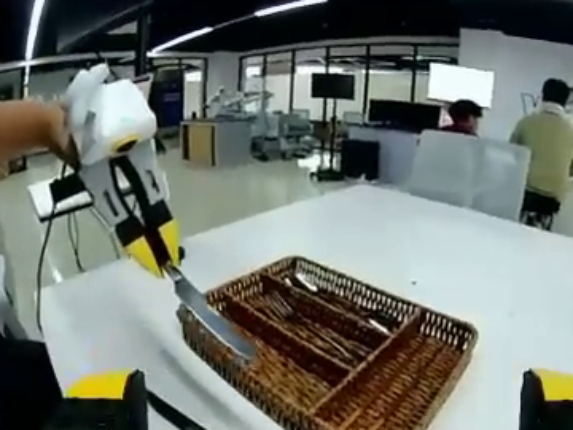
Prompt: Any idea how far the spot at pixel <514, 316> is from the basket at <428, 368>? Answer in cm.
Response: My estimate is 23.6 cm.

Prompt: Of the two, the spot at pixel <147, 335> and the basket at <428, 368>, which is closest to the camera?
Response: The basket at <428, 368>, by the look of it.

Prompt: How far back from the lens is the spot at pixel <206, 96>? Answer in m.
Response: Somewhere near 6.208 m.

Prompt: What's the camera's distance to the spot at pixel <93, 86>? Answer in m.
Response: Roughly 0.228 m.

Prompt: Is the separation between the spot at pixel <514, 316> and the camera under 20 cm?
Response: no

